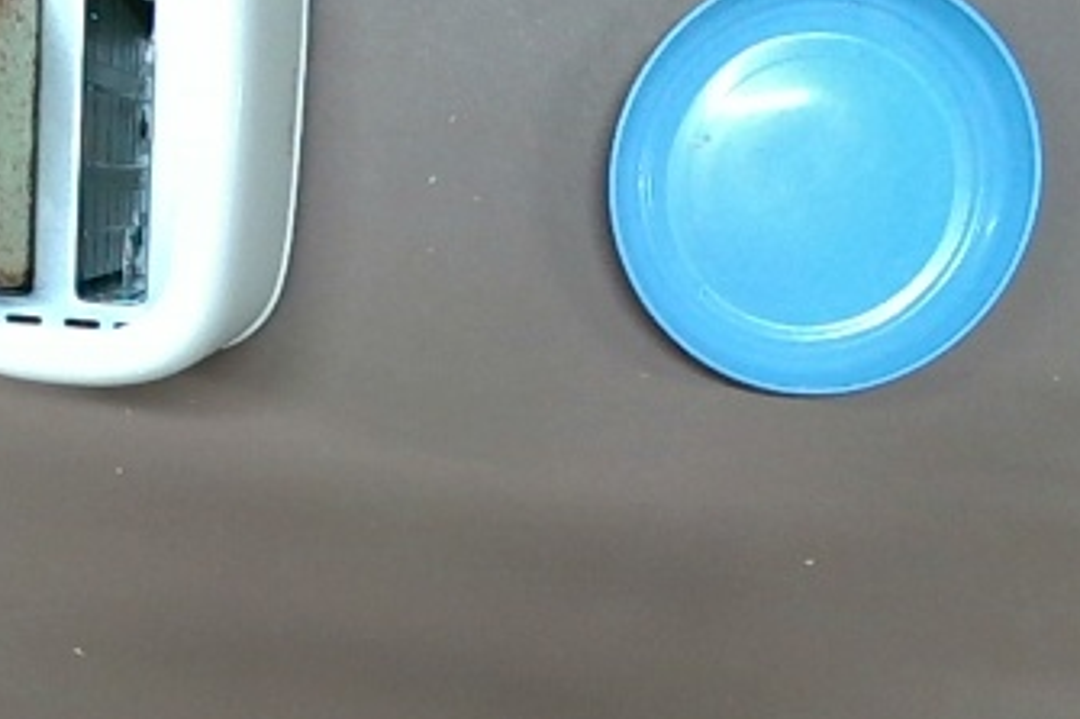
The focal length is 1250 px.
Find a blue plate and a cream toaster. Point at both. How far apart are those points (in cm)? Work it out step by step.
Blue plate: pixel (826, 172), depth: about 58.7 cm
Cream toaster: pixel (211, 85), depth: about 44.2 cm
Gap in the image plane: about 26.7 cm
Depth gap = 58.7 - 44.2 = 14.5 cm
Total distance = sqrt(gap in the image plane^2 + depth gap^2) = sqrt(26.7^2 + 14.5^2) = 30.4 cm
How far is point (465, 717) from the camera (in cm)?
65.3
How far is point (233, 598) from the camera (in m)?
0.646
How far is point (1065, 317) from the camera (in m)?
0.603
